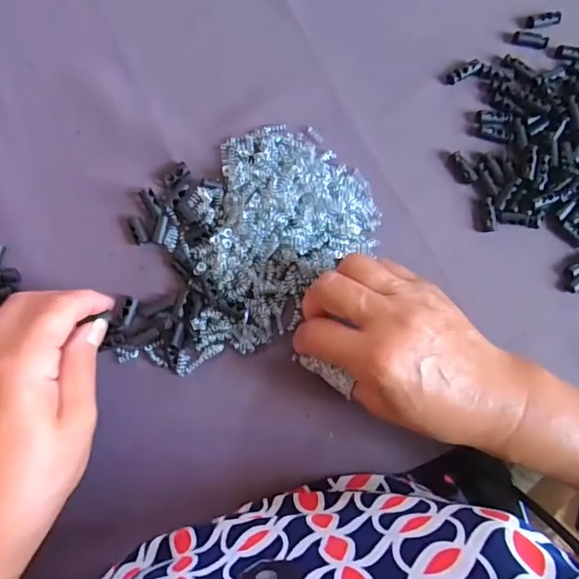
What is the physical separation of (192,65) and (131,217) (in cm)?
11.2

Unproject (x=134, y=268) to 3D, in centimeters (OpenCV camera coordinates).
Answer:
(-10.0, -1.4, 31.9)

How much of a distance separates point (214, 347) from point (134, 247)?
3.27 inches

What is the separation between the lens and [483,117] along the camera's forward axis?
14.07 inches

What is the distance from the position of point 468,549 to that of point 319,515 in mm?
79

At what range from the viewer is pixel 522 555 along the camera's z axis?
217mm

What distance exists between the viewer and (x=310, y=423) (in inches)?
12.97

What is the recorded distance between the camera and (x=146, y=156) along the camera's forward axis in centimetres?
32.7

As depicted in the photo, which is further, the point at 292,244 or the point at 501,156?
the point at 501,156

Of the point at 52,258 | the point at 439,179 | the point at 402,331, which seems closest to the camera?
the point at 402,331

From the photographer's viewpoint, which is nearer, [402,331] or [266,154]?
[402,331]

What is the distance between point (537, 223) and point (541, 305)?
0.06m

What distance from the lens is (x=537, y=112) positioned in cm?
35.4

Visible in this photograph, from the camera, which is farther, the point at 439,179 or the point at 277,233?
the point at 439,179

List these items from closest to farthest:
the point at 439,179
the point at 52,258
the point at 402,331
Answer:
the point at 402,331 < the point at 52,258 < the point at 439,179

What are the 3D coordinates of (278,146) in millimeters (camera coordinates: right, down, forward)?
(-7, -95, 330)

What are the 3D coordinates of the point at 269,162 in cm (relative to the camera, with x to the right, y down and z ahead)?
(-1.3, -8.3, 32.5)

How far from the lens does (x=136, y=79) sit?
1.079ft

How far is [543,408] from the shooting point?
26.9cm

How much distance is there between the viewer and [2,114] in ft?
1.04

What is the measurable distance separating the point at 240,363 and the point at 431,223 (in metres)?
0.17

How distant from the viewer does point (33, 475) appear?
22.8 cm

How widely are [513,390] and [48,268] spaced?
11.31 inches
